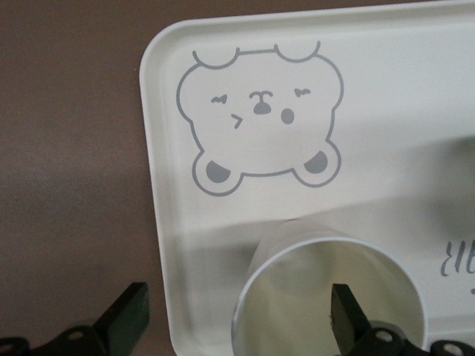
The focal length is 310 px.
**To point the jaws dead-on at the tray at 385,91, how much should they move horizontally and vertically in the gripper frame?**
right 90 millimetres, up 117 millimetres

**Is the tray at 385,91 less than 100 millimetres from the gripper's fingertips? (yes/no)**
no

